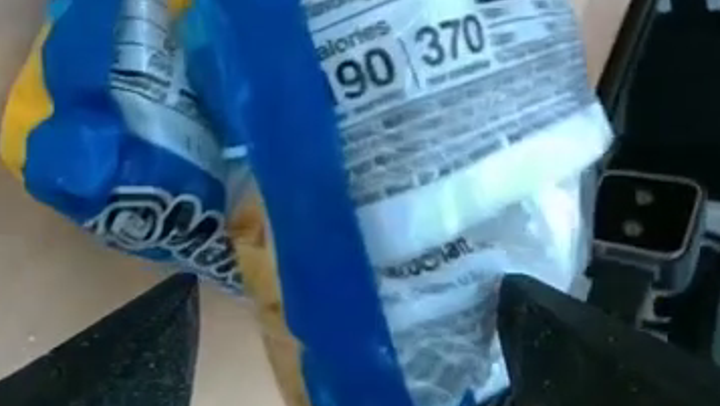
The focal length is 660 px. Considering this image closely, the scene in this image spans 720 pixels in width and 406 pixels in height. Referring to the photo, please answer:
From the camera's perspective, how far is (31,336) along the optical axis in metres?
0.122

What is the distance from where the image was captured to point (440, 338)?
0.344ft

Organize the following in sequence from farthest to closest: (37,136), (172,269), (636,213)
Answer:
(636,213), (172,269), (37,136)

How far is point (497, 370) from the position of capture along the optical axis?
113mm

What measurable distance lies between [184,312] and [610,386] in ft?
0.181

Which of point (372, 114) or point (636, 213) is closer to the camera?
point (372, 114)

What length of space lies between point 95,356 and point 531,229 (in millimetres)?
71

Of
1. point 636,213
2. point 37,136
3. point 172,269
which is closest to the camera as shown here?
point 37,136

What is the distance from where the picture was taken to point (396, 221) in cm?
9.7

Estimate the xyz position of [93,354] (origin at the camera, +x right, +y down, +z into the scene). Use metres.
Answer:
(-0.030, 0.017, 0.072)

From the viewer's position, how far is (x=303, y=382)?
101mm

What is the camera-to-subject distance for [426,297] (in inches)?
4.02

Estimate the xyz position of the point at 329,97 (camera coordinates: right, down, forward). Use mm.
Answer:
(-4, -15, 92)

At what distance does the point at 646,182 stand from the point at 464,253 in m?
0.249

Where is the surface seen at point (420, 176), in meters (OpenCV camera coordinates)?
(0.009, -0.004, 0.098)

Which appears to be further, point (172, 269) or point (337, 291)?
point (172, 269)

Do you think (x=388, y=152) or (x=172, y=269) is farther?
(x=172, y=269)

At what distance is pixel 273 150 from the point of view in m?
0.092

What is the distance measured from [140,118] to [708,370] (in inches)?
3.15

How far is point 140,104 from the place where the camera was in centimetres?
9.6

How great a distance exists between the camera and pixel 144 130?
0.314ft

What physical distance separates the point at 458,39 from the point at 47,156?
64 mm
